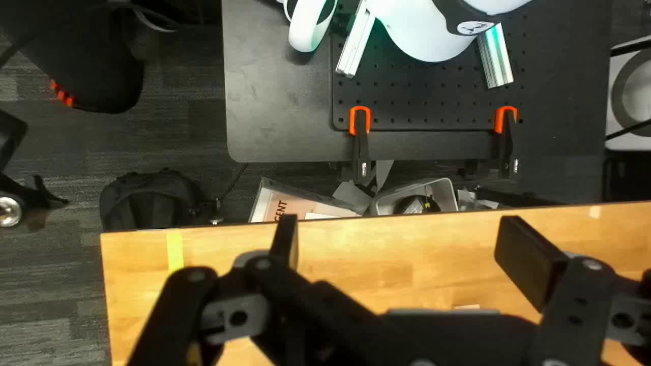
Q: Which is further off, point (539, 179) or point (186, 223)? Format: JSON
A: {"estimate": "point (539, 179)"}
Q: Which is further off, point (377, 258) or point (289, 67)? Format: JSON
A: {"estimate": "point (377, 258)"}
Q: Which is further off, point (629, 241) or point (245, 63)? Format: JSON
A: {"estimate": "point (629, 241)"}
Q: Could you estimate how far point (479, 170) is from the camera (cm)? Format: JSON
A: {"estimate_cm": 59.4}
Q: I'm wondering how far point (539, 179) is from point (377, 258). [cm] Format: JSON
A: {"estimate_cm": 129.1}
